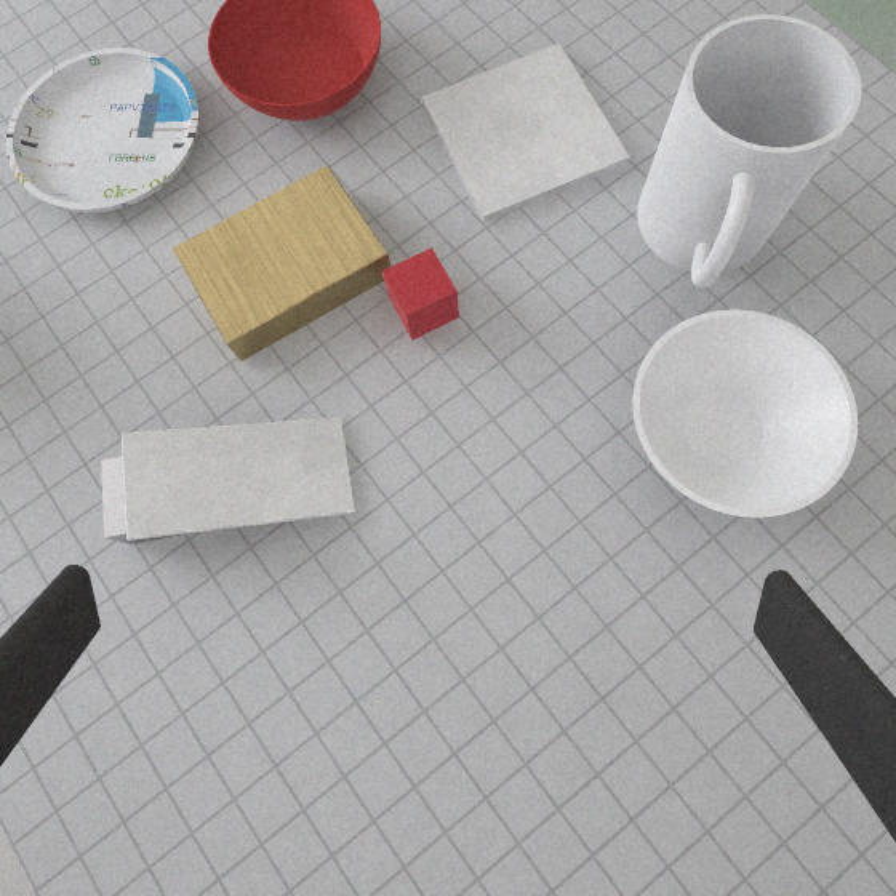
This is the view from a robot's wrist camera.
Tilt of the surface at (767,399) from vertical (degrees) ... 47
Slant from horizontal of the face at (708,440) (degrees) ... 0
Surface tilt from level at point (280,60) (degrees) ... 0
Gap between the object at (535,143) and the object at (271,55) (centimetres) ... 3.5
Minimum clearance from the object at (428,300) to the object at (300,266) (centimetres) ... 1.2
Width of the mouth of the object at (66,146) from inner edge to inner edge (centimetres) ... 12.2
